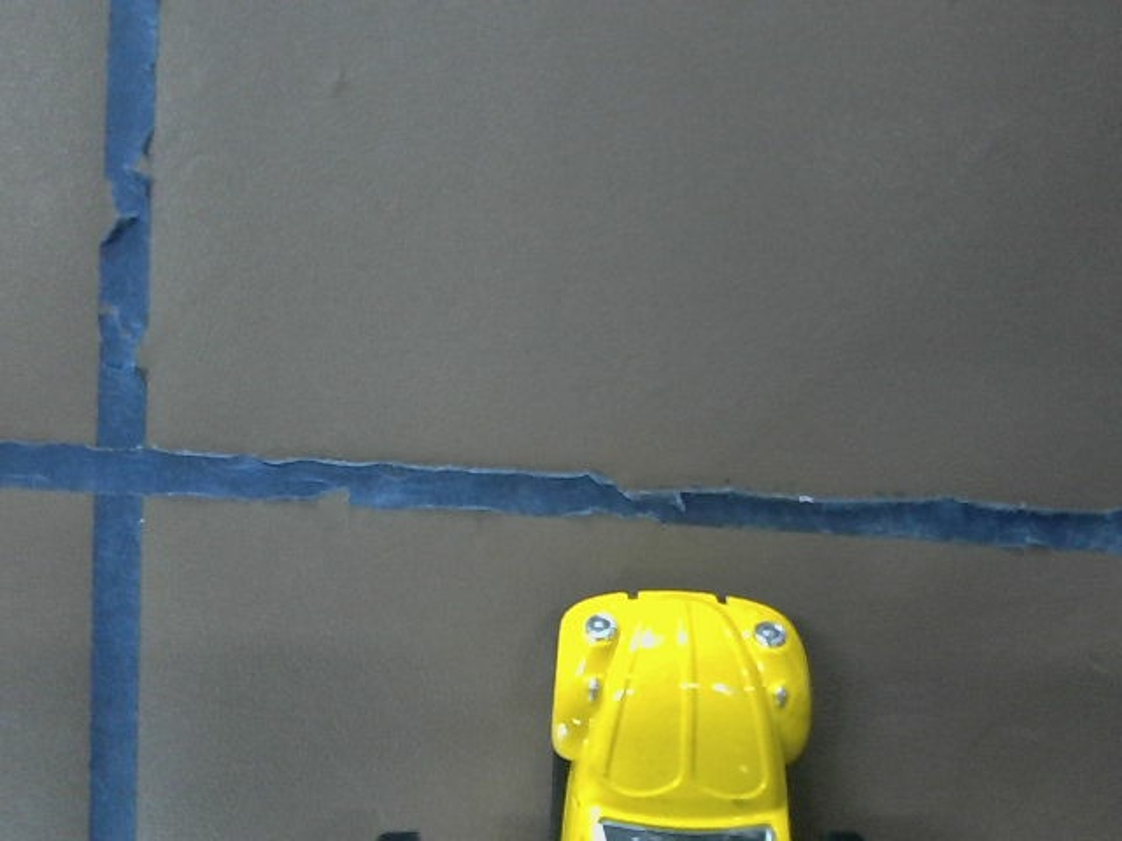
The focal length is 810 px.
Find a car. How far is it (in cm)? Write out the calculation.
Position in the image: (679, 687)
Opposite edges: (553, 715), (810, 715)
Apparent size = 810 - 553 = 257 px
Physical size ≈ 4.8 cm
Distance = focal length × physical size / apparent size = 810 × 4.8 / 257 = 15.1 cm
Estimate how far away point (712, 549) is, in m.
0.17
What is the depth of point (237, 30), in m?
0.17
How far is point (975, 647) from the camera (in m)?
0.17
